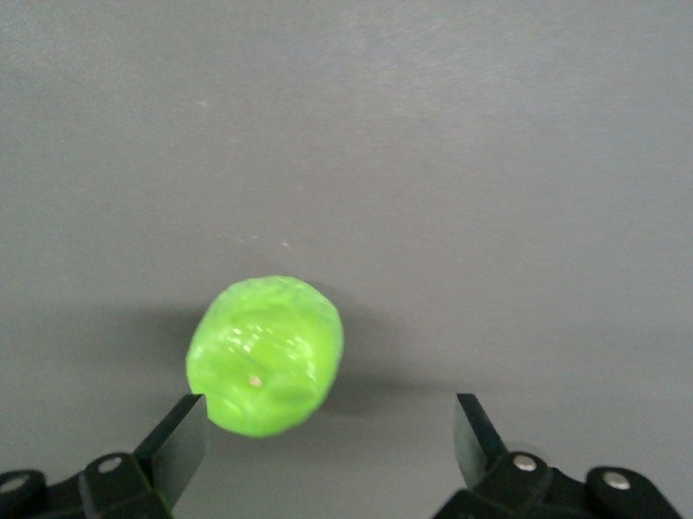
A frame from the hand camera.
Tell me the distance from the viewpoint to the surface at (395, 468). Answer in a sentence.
The surface at (395, 468) appears at a camera distance of 26.3 cm.
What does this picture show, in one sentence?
It shows a glossy bright green, fruit-like object on a plain grey surface, with a black two-fingered gripper at the bottom of the view.
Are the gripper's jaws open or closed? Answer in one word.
Open
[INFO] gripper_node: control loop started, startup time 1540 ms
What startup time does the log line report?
1540 ms
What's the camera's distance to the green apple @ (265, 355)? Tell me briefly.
The depth at the green apple @ (265, 355) is 17.8 cm.
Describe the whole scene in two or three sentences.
A shiny, bright green, roundish object that looks like an apple or similar fruit rests on a plain grey surface. Two black gripper fingers with silver screws reach in from the bottom corners, spread apart. Soft shadows fall on the surface around the green object.
